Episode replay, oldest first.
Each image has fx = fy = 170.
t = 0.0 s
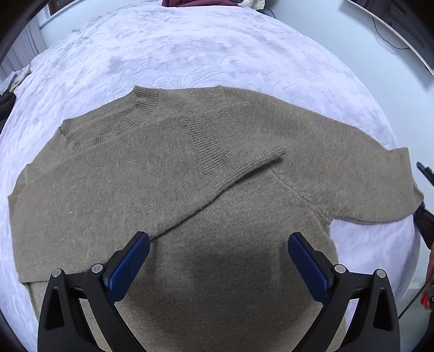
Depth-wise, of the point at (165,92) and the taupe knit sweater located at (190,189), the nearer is the taupe knit sweater located at (190,189).
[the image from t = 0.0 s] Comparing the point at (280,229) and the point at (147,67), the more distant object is the point at (147,67).
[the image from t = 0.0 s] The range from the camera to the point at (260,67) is 22.0 centimetres.
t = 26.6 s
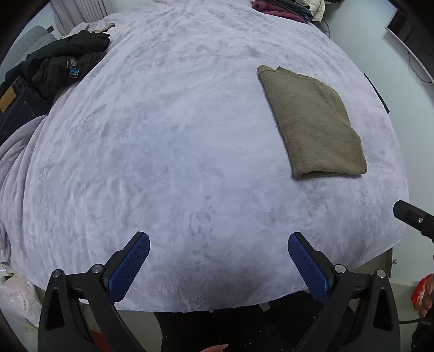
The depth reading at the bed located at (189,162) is 30.0 centimetres.
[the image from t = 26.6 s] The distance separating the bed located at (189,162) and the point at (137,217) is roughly 13.9 centimetres.
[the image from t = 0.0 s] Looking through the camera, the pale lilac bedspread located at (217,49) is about 22.5 centimetres away.
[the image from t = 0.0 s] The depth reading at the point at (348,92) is 21.4 centimetres.
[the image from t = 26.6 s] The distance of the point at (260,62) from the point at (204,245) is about 47.1 centimetres.
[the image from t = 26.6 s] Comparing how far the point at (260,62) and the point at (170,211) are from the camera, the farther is the point at (260,62).
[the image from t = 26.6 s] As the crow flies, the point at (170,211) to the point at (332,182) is 32.0 centimetres.
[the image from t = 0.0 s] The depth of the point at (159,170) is 14.7 centimetres.
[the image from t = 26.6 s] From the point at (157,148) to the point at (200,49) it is 35.8 centimetres.
